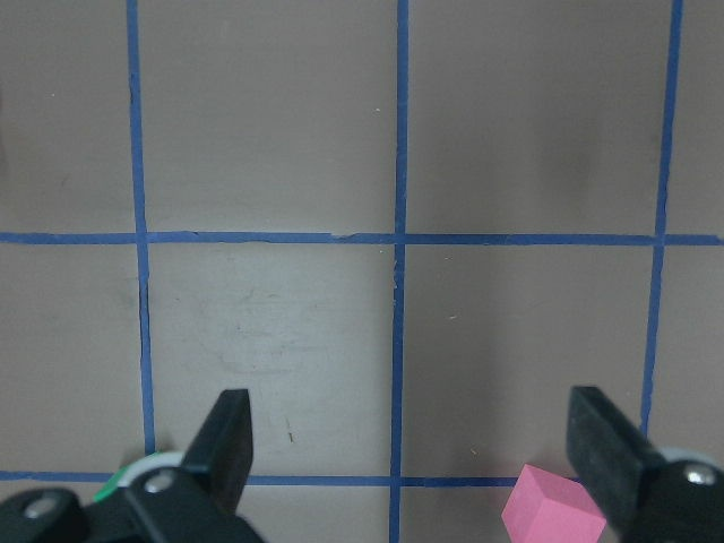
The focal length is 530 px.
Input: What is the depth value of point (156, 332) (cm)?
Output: About 49.7 cm
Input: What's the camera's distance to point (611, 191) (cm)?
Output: About 48.1 cm
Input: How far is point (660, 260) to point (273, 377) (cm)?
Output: About 37.7 cm
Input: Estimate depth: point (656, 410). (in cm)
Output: About 50.7 cm
